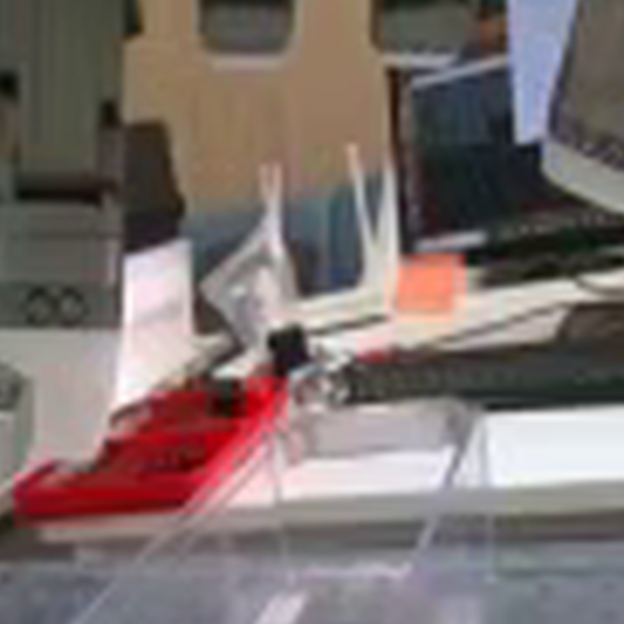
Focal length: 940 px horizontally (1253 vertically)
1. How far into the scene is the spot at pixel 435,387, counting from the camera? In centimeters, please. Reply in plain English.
Seen from the camera, the spot at pixel 435,387 lies at a depth of 94.5 centimeters.
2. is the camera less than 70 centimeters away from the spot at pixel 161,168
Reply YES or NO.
NO
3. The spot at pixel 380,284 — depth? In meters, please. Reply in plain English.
From the viewpoint of this photo, the spot at pixel 380,284 is 1.502 meters away.
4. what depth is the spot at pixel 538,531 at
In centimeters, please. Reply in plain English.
The spot at pixel 538,531 sits 73.7 centimeters from the camera.
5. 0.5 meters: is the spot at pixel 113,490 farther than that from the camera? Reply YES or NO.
YES
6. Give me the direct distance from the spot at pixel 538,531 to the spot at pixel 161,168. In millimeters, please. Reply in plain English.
From the spot at pixel 538,531 to the spot at pixel 161,168 it is 819 millimeters.
